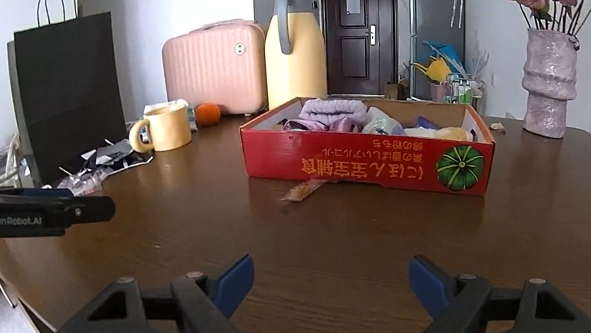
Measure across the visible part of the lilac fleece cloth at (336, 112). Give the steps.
Actual size ≈ 10.7 cm
Endpoints: (301, 111), (366, 113)
Apparent size = √((366 - 301)² + (113 - 111)²) = 65 px
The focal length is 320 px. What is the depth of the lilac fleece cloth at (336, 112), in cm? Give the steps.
Distance = focal length × actual size / apparent size = 320 × 10.7 / 65 = 52.7 cm
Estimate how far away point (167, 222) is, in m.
0.342
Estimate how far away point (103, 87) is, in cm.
56.0
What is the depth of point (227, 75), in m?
0.742
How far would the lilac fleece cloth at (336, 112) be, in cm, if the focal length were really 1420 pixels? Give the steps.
Distance = focal length × actual size / apparent size = 1420 × 10.7 / 65 = 233.8 cm
